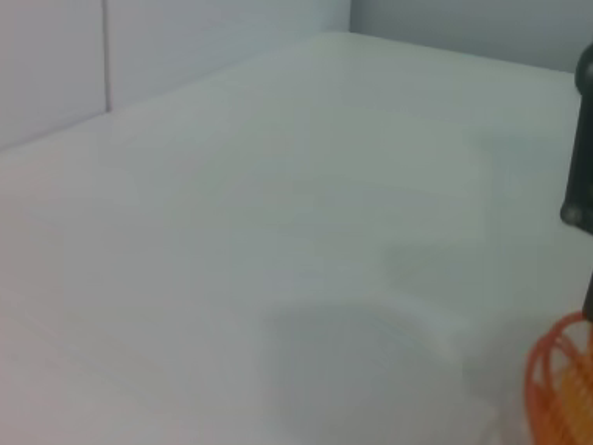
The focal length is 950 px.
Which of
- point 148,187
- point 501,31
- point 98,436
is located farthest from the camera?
point 501,31

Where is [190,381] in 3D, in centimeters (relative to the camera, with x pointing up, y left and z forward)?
(-6.1, 4.0, 36.8)

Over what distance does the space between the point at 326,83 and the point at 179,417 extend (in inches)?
17.72

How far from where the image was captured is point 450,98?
2.416 feet

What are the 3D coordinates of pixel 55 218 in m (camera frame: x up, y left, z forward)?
(0.002, 0.123, 0.496)

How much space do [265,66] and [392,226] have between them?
32.5 centimetres

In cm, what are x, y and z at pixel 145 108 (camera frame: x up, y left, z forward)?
(8.0, 10.5, 66.9)

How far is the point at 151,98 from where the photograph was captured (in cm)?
68.9

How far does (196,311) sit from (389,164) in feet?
0.720

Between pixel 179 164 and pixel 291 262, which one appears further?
pixel 179 164

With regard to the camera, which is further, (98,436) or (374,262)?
(374,262)

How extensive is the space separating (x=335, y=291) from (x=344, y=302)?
1.1 cm

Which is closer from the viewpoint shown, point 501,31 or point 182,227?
point 182,227

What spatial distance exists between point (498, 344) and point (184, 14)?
410 millimetres

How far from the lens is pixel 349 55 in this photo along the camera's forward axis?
84.4 cm

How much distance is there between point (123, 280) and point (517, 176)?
0.268m

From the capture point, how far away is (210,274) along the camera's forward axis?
44.7 centimetres

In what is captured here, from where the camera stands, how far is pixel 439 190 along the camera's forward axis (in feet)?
1.829

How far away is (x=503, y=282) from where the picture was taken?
45.5 centimetres

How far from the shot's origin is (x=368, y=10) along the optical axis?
38.69 inches

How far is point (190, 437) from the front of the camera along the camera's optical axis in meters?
0.337

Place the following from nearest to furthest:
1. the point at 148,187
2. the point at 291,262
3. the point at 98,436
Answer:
the point at 98,436, the point at 291,262, the point at 148,187

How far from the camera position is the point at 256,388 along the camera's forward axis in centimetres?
36.6
